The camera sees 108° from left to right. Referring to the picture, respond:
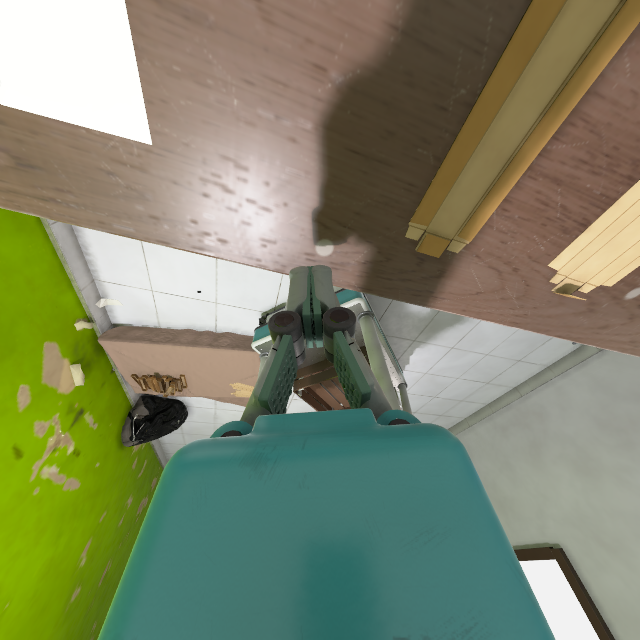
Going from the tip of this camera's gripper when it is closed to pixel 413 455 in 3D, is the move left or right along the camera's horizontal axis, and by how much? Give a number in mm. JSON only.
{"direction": "right", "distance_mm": 25}

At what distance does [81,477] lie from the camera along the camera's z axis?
4.278 ft

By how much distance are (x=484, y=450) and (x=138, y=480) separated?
3.165 m

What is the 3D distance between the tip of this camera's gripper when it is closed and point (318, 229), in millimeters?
62

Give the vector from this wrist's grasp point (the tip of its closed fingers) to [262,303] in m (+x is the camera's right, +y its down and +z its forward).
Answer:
(-0.300, -0.073, 1.089)

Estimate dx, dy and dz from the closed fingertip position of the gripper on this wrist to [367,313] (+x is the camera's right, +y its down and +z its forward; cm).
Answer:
(20.5, -1.3, 83.8)

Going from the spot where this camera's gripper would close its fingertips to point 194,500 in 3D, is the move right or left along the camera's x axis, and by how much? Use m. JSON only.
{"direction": "left", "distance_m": 0.020}

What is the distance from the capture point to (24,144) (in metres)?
0.129

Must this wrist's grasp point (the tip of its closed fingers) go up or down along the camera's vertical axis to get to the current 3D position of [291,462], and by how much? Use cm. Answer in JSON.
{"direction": "down", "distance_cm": 4.5}

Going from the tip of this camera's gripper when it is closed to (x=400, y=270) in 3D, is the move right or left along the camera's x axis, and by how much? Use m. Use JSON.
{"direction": "right", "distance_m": 0.073}

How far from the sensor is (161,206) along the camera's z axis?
0.505 ft

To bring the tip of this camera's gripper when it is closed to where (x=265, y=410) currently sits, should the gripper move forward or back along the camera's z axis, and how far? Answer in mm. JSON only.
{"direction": "back", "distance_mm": 56}

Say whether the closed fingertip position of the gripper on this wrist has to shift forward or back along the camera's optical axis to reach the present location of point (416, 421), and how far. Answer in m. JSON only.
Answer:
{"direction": "back", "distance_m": 0.068}

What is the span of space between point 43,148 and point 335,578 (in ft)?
0.758

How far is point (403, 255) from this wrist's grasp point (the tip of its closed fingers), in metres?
0.096

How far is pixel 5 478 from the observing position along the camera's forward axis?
870mm

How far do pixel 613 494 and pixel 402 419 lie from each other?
7.707 feet

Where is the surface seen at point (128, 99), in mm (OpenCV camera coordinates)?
(-99, -113, 119)

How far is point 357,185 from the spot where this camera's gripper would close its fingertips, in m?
0.081

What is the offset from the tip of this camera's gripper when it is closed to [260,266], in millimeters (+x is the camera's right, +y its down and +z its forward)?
(-44, -29, 52)
